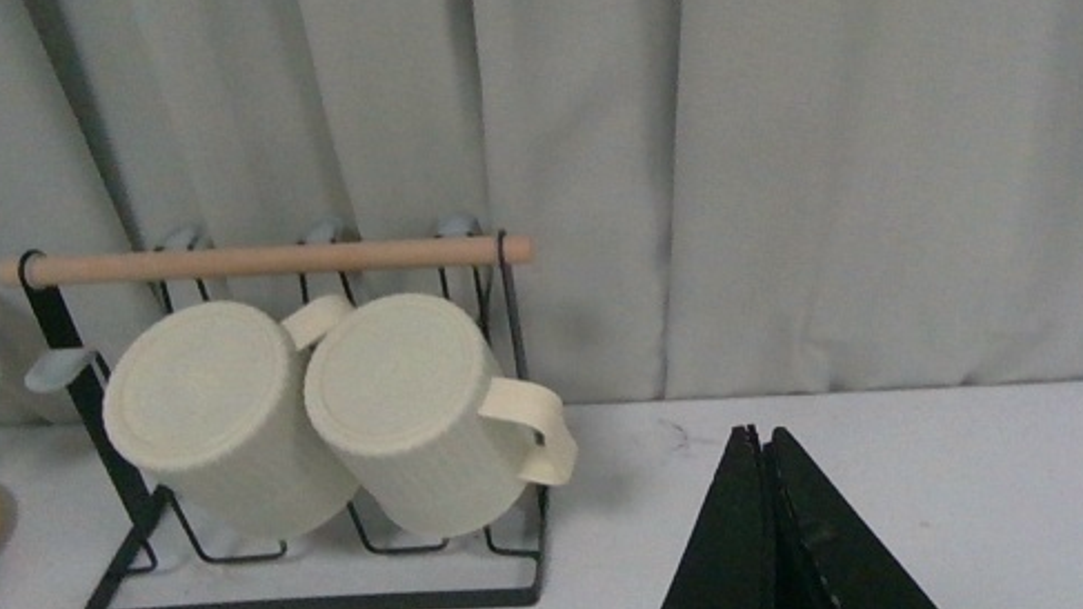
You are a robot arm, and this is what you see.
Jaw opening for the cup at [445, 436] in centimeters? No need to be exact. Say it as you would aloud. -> Eight centimetres.
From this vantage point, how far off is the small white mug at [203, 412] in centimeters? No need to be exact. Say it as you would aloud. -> Thirty-five centimetres.
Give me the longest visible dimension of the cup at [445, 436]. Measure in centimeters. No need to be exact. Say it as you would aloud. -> Eleven centimetres.
